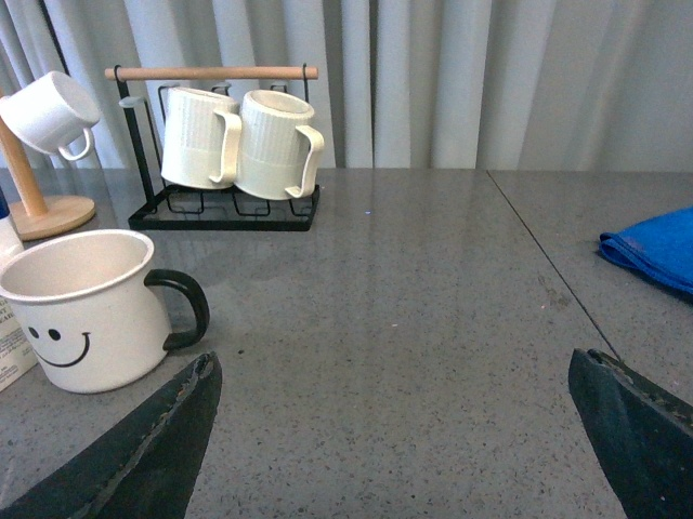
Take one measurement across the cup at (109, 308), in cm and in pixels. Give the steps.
Real span ≈ 11.3 cm
Endpoints: (68, 236), (147, 372)
Span in the image = √((147 - 68)² + (372 - 236)²) = 157 px
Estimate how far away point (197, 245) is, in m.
0.468
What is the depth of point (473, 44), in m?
0.589
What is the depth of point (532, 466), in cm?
24.1
